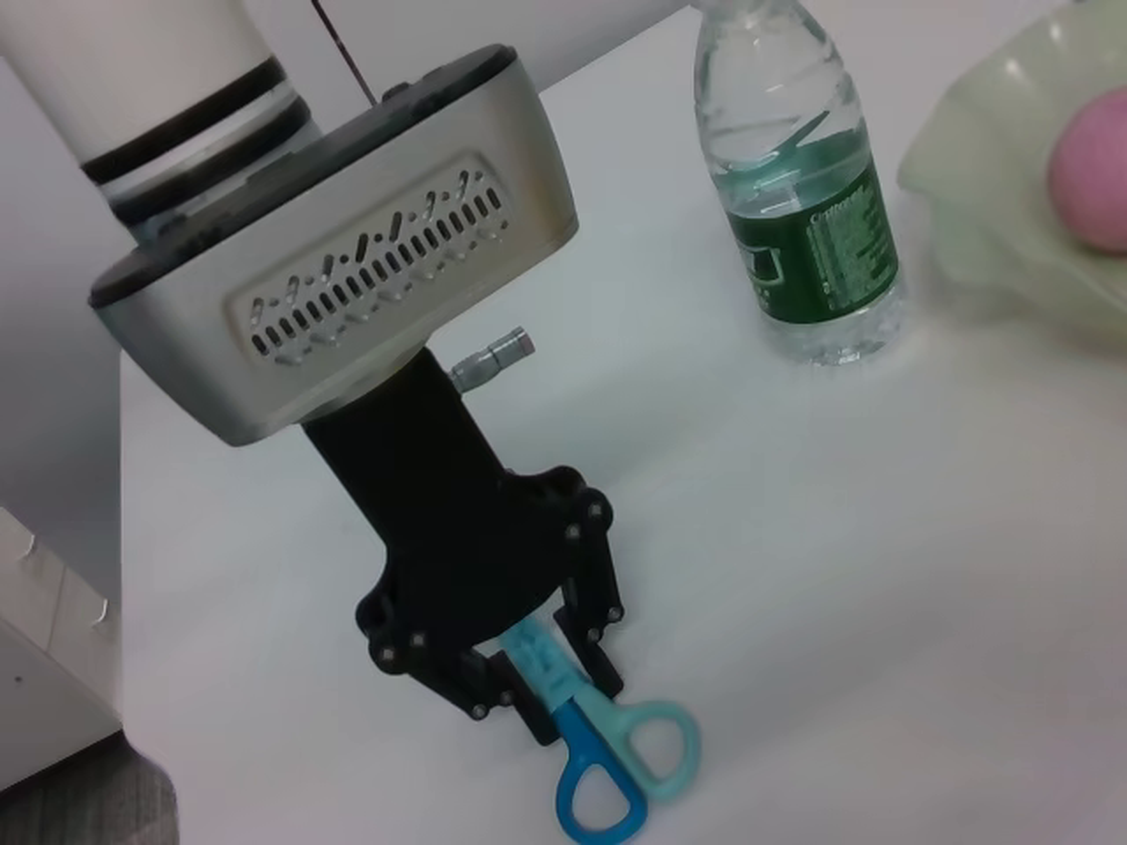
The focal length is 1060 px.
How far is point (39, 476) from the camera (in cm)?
82.2
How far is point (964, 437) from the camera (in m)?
0.399
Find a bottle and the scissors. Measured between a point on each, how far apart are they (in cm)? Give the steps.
Bottle: at (802, 192), depth ≈ 39.5 cm
Scissors: at (608, 777), depth ≈ 35.4 cm
Gap in the image plane ≈ 21.5 cm
Depth gap = 39.5 - 35.4 = 4.1 cm
Total distance = √(gap in the image plane² + depth gap²) = √(21.5² + 4.1²) = 21.9 cm
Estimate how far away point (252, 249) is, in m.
0.231
